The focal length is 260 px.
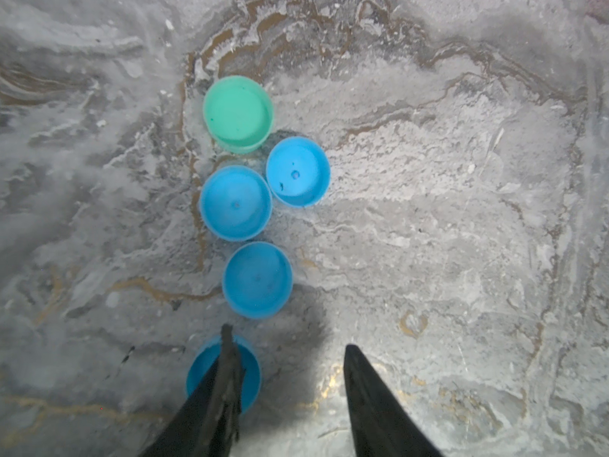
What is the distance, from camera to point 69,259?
3.36 inches

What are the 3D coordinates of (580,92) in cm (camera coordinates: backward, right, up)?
(-15.6, 16.2, 7.5)

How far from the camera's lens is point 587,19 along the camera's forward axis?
159mm

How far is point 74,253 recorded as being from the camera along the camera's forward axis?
0.086 meters

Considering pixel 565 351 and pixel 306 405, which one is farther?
pixel 565 351

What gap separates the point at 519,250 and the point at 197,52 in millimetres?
178

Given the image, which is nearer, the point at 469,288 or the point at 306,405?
the point at 306,405

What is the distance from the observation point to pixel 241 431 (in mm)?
101

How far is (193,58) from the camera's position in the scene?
0.097 metres

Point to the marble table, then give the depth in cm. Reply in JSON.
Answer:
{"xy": [446, 237], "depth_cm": 12.9}

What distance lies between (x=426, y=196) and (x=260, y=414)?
114 millimetres

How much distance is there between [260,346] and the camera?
0.338 ft

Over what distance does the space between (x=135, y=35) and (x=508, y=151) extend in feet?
0.598

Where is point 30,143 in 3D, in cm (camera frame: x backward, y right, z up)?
(-8.2, -9.5, 2.7)

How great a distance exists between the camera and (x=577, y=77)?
155mm

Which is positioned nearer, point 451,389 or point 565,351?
point 451,389

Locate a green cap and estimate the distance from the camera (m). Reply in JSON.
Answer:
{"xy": [239, 112], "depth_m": 0.094}

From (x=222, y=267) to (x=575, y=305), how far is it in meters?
0.190

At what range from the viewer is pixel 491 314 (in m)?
0.135
